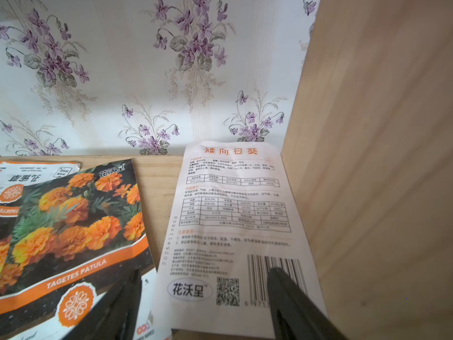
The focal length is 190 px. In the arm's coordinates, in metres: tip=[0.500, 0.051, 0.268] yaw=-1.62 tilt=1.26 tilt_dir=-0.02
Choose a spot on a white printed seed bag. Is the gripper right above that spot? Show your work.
White printed seed bag: pixel (230, 206)
Going straight down, the gripper lands at: (207, 302)
Gap right in the picture ≈ 0.022 m
Gap up in the picture ≈ 0.069 m
Picture right, in the arm's axes = (cos(yaw), sin(yaw)) = (cos(-1.62), sin(-1.62)) = (-0.049, -0.999)
Picture up, in the arm's axes = (-sin(yaw), cos(yaw)) = (0.999, -0.049)
Move = gap right * picture right + gap up * picture up = 0.022 * (-0.049, -0.999) + 0.069 * (0.999, -0.049) = (0.068, -0.025) m
New position = tip + move = (0.500, 0.051) + (0.068, -0.025) = (0.568, 0.026) m
Distance to move = sqrt(0.068^2 + (-0.025)^2) = 0.072 m
Lined up (within 0.02 m)? 0.072 >= 0.02, so no
